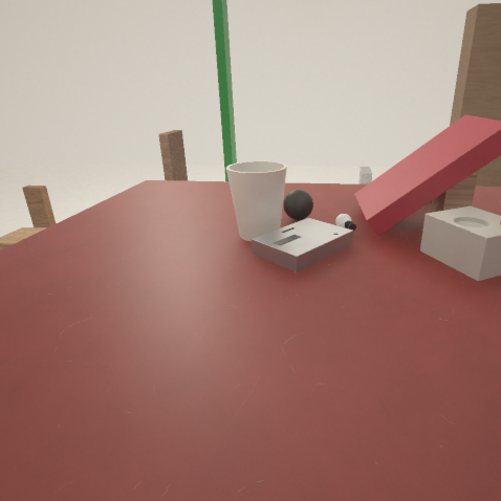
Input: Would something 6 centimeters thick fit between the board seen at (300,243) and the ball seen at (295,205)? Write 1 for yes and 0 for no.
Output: 0
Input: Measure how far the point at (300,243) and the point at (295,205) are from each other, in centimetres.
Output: Approx. 12 centimeters.
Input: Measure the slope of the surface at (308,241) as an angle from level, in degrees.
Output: Approx. 0 degrees.
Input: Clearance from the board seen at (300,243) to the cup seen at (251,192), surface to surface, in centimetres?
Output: Approx. 1 centimeter.
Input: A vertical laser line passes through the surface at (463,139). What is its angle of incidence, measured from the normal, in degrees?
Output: Approx. 38 degrees.
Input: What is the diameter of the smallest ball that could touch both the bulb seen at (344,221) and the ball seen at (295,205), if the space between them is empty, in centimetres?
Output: Approx. 4 centimeters.
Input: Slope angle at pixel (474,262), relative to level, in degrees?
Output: Approx. 90 degrees.
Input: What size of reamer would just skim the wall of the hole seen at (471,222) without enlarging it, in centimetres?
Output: Approx. 3 centimeters.
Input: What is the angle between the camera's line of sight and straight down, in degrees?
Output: Approx. 66 degrees.
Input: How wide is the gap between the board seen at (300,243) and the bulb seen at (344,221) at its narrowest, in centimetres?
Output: Approx. 2 centimeters.
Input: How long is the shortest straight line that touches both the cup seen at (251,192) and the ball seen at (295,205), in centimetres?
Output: Approx. 3 centimeters.
